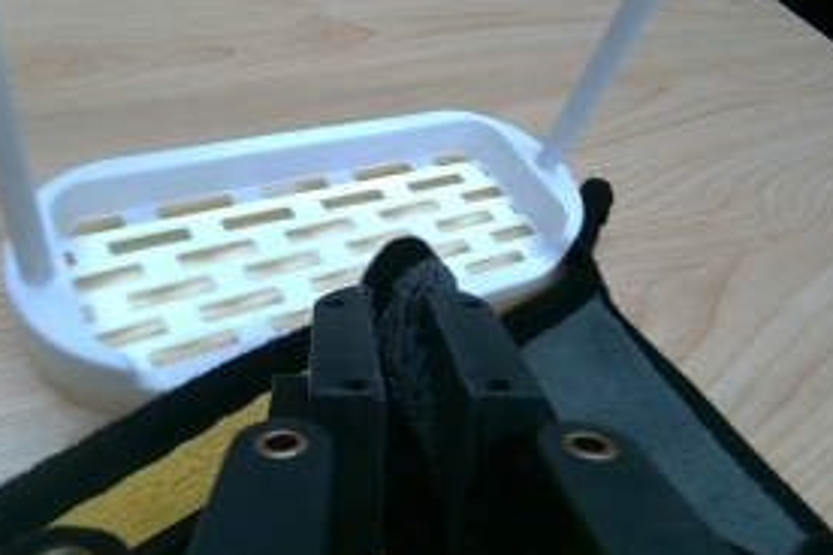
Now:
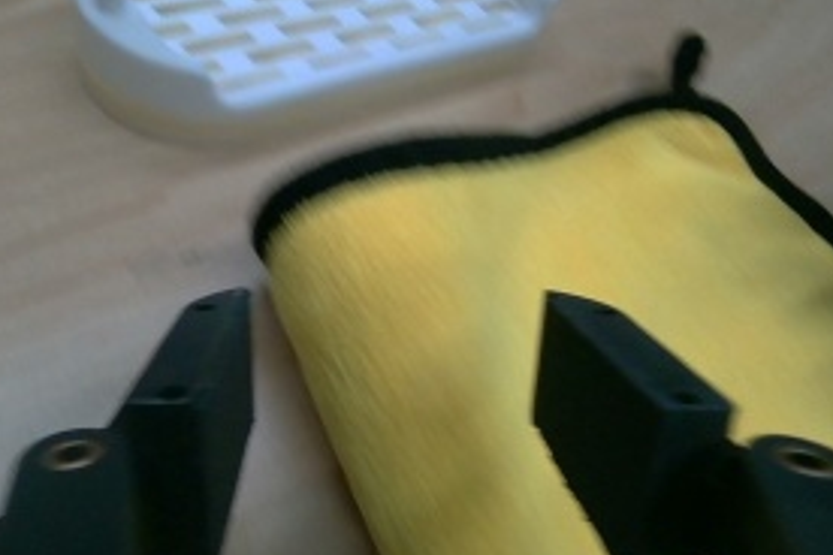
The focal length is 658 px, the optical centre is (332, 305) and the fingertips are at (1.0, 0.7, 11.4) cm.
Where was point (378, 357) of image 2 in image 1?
out of view
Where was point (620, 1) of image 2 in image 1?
[667, 207]
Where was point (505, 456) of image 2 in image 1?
out of view
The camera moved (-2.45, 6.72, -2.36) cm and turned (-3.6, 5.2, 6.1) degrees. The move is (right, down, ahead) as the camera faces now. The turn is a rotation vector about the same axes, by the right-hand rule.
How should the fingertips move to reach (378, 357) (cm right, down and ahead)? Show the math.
Same point in image 1: out of view, so can't triangulate
Estimated depth ≈ 12.9 cm
Right of the camera = (x - centre x) · depth / focal length = (378 - 332) · 12.9 / 658 = 0.9 cm
Down from the camera = (y - centre y) · depth / focal length = (357 - 305) · 12.9 / 658 = 1.0 cm
From the fingertips = (right, down, depth) - fingertips = (0.9, 1.0, 12.9) - (1.0, 0.7, 11.4) = (-0.1, 0.3, 1.5) cm
If I closed now, would that point be between the fingertips? maybe
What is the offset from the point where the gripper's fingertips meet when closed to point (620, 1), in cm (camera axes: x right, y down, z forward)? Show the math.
Same point in image 1: (667, 207)
Lens distortion: small
With the camera's turn undone = (667, 207) rotated by (3.6, -5.2, -6.1) degrees = (585, 138)
Parallax in y = 138 - 1 = 137 px
Pixels from centre = 138 - 305 = -167 px
Depth = (focal length · move down - pixels from centre · move ahead) / parallax = (658 · 6.72 - (-167) · (-2.36)) / 137 = (4421.76 - 394.12) / 137 = 4027.64 / 137 = 29.4 cm
Right of the camera ≈ 13.0 cm
Down from the camera ≈ -13.7 cm
From the fingertips = (right, down, depth) - fingertips = (13.0, -13.7, 29.4) - (1.0, 0.7, 11.4) = (12.0, -14.4, 18.0) cm
If I closed now, would that point be between the fingertips? no
